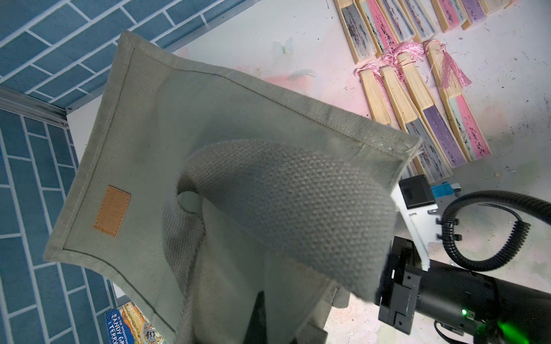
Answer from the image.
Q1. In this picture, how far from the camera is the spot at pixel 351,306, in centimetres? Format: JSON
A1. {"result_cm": 34.4}

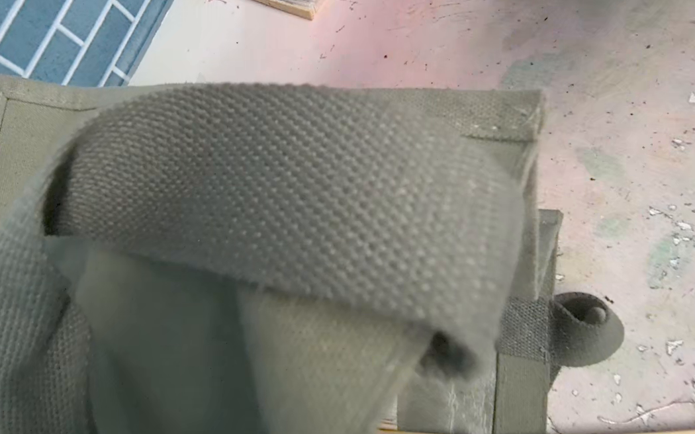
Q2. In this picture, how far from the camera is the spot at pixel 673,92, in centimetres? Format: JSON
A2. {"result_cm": 32.3}

